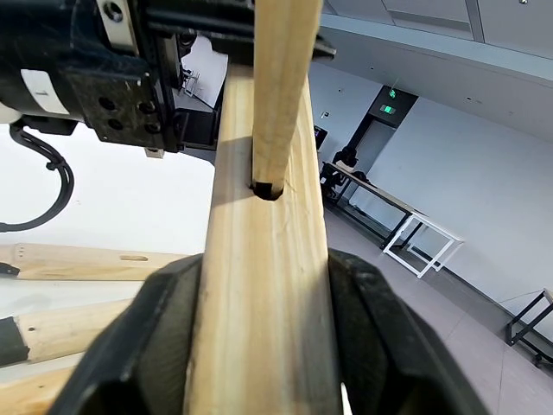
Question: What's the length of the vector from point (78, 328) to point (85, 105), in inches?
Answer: ~8.0 in

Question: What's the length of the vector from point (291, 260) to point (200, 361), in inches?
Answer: ~1.5 in

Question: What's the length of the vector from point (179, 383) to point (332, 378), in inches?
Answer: ~1.5 in

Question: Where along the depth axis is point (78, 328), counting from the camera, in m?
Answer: ~0.232 m

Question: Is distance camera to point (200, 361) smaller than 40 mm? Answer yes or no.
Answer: no

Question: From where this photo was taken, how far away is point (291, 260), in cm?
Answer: ~8.5 cm

